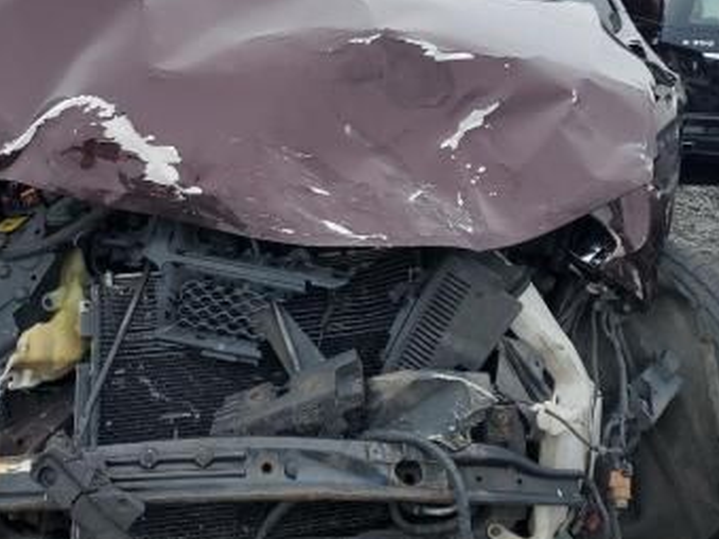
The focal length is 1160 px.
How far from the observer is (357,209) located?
2.26 meters

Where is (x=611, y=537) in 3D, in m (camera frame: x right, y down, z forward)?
(0.55, 0.59, 2.58)

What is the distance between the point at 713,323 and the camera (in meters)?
2.87

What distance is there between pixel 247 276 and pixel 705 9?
233 inches

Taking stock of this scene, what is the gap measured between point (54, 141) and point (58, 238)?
0.95 feet

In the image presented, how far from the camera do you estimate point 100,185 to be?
226 cm

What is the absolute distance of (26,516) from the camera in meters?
2.62

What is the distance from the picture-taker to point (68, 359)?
249 centimetres

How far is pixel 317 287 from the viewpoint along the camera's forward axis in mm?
2450

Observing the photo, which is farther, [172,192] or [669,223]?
[669,223]

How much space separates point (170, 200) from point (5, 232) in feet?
1.88

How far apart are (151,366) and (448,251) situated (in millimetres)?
670

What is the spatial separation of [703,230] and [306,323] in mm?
4718

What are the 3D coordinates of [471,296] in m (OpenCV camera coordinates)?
(0.23, 0.05, 2.41)

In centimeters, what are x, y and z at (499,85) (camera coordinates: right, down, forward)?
(29, -38, 240)

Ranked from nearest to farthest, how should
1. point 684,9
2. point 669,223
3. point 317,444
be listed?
1. point 317,444
2. point 669,223
3. point 684,9

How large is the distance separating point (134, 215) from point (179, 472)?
0.63 meters

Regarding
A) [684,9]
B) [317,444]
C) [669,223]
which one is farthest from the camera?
[684,9]

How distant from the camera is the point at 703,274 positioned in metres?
3.01

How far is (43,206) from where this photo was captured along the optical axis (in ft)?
8.50

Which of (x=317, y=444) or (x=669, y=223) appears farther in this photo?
(x=669, y=223)

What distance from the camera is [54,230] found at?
8.38 ft

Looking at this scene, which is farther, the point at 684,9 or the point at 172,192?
the point at 684,9
